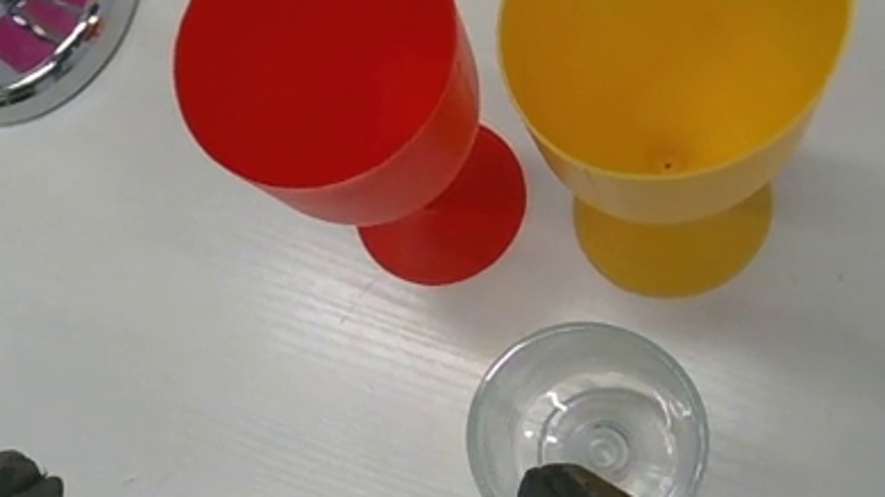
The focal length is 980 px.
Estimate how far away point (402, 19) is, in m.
0.302
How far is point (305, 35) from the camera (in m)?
0.310
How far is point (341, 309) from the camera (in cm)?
43.3
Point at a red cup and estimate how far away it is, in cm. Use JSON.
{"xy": [325, 64], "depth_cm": 32.0}
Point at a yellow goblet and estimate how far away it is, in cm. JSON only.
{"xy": [672, 26], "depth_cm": 29.5}
